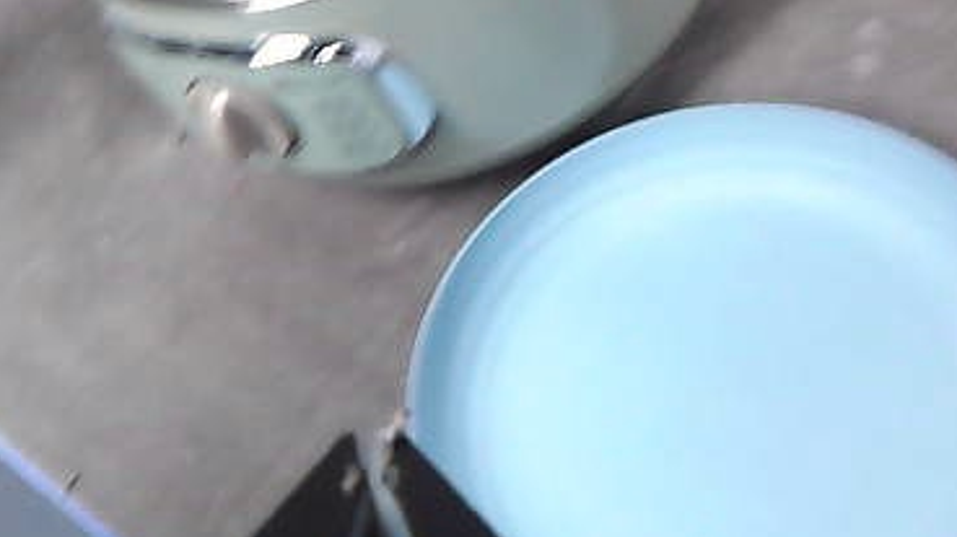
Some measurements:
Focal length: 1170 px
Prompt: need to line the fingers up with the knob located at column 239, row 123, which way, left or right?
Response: left

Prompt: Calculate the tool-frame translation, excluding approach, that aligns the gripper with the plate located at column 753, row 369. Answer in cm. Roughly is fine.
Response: 12 to the right, then 10 down

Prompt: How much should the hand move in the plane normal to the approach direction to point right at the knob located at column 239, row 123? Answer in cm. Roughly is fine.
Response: 4 to the left, then 3 down

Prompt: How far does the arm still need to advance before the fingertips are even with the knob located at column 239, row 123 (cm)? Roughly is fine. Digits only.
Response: 27

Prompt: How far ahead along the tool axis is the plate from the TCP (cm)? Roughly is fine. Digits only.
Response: 22

